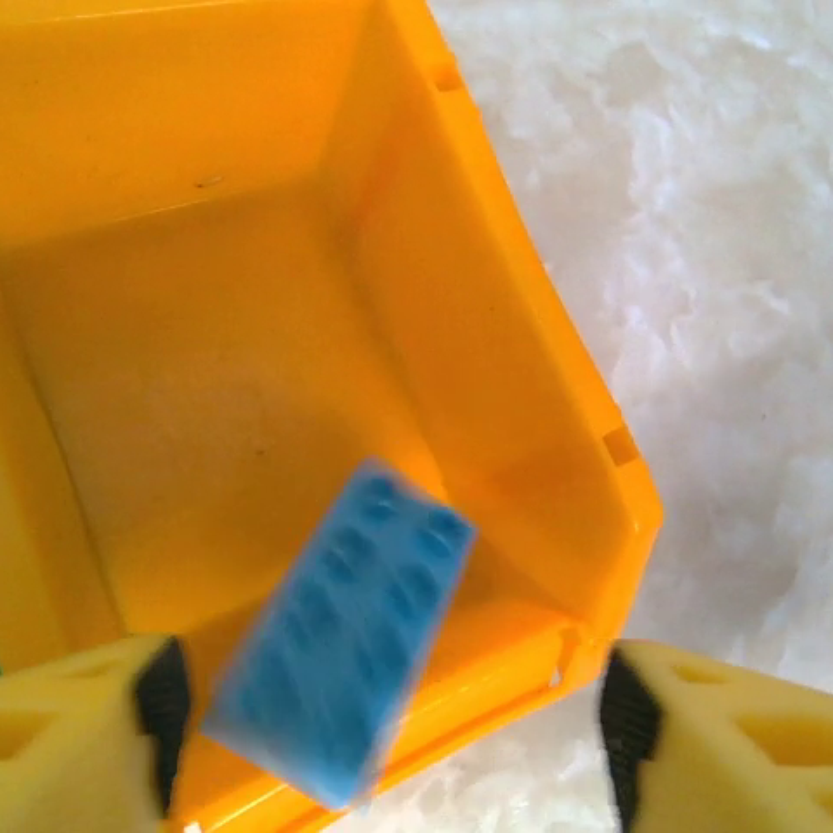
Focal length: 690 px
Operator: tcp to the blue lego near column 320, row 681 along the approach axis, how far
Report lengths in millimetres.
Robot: Approx. 19 millimetres.
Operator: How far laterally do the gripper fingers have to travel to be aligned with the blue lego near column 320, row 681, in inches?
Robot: Left 0.5 inches.
